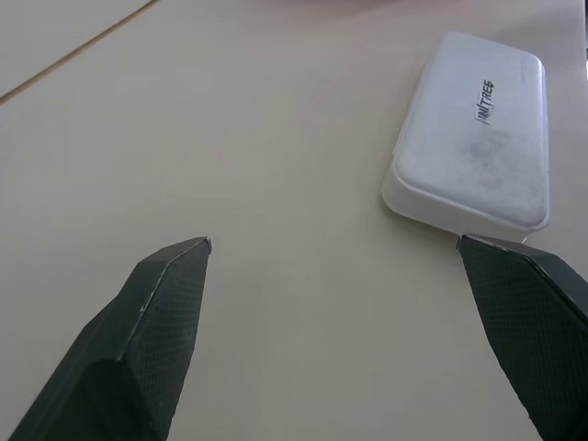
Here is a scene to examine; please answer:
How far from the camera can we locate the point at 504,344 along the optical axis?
78mm

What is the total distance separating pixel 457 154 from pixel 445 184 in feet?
0.08

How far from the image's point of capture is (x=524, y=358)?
0.07m

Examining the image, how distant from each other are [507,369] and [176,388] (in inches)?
2.75

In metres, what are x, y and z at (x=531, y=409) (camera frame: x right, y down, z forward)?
(0.047, 0.037, 0.070)

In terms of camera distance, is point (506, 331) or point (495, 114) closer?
point (506, 331)

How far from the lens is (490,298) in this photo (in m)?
0.08

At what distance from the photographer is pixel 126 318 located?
6.0 cm

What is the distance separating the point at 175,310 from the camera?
72 mm

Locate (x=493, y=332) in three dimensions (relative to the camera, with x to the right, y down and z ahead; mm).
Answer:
(46, 26, 83)

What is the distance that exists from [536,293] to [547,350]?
10 millimetres

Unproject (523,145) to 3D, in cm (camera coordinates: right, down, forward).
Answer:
(12.5, -4.2, 19.5)

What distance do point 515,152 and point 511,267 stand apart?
14.3 centimetres

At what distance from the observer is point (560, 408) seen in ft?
0.20

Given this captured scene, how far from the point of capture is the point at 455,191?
0.17 metres

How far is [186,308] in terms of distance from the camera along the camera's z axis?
0.08m

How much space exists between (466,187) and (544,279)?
0.12 meters

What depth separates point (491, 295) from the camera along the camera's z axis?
84 mm

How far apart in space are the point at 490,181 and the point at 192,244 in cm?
15.2
